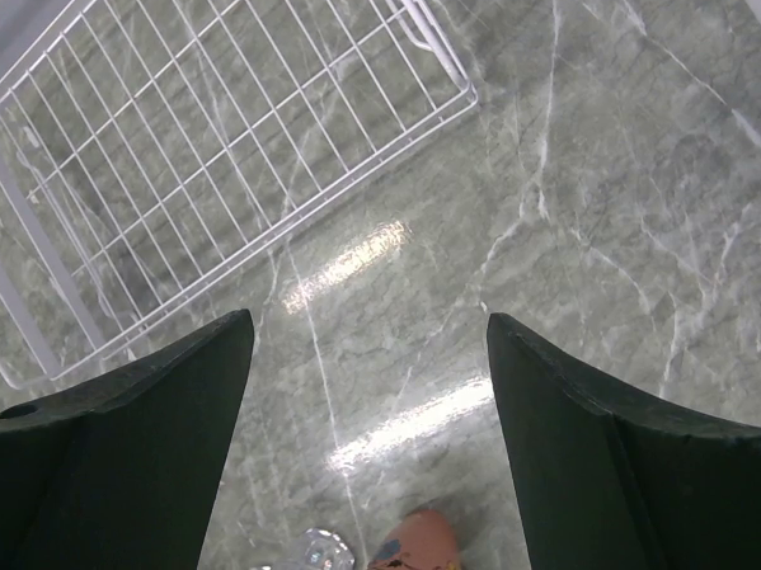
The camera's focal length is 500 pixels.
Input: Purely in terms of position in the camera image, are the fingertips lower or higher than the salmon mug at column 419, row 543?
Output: higher
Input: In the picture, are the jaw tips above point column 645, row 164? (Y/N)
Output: N
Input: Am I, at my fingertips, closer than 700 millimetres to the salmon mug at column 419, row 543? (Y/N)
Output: Y
